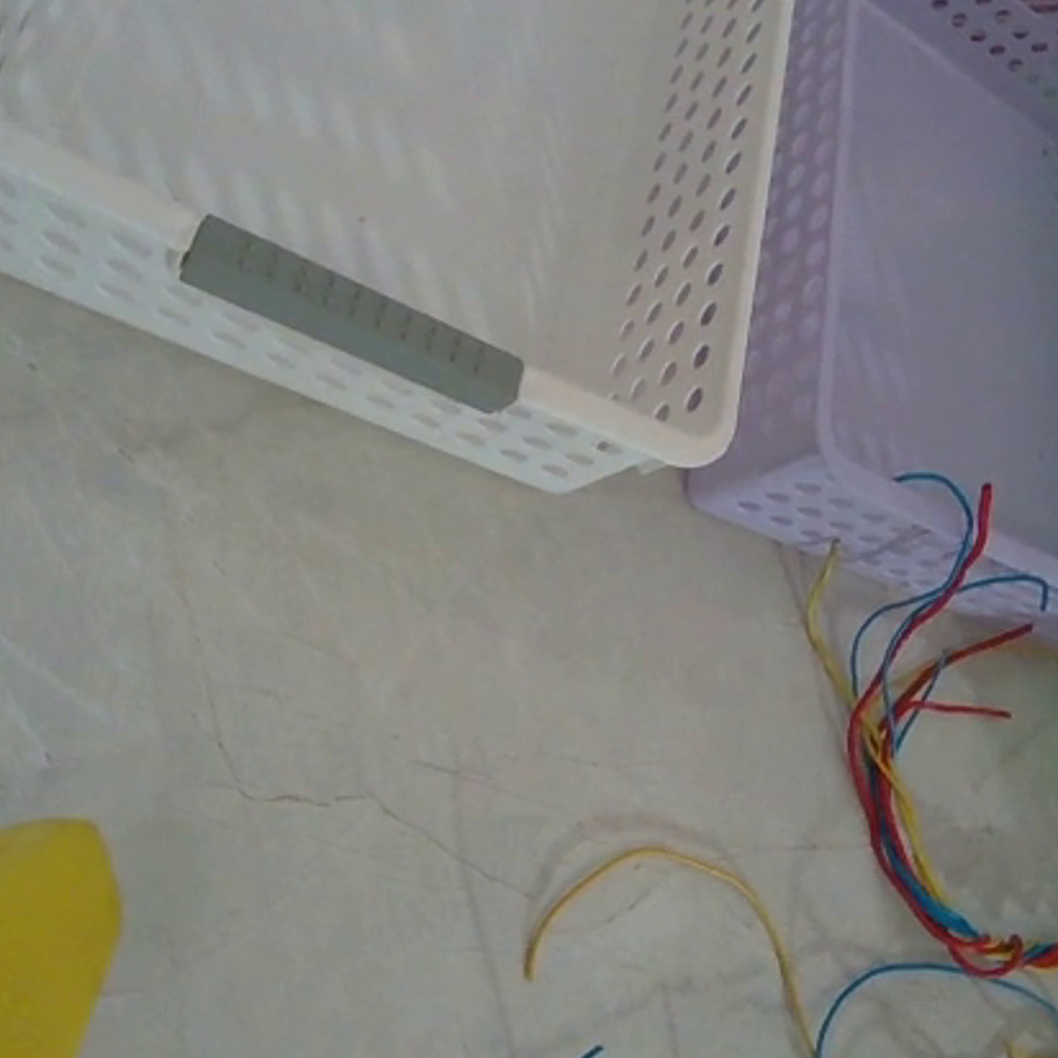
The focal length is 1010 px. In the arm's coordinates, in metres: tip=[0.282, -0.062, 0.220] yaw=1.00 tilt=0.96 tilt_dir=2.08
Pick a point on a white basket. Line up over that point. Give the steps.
White basket: pixel (484, 88)
Where the gripper would land: (166, 869)
Gap right in the image ≈ 0.069 m
Gap up in the image ≈ 0.264 m
Image right, in the arm's axes = (cos(yaw), sin(yaw)) = (cos(1.00), sin(1.00)) = (0.540, 0.841)
Image up, in the arm's axes = (-sin(yaw), cos(yaw)) = (-0.841, 0.540)
Move = gap right · image right + gap up · image up = 0.069 · (0.540, 0.841) + 0.264 · (-0.841, 0.540) = (-0.185, 0.201) m
Goal = tip + move = (0.282, -0.062) + (-0.185, 0.201) = (0.097, 0.139) m
Distance to move = √((-0.185)² + 0.201²) = 0.273 m
Lined up before the move (within 0.02 m)? 0.273 ≥ 0.02, so no
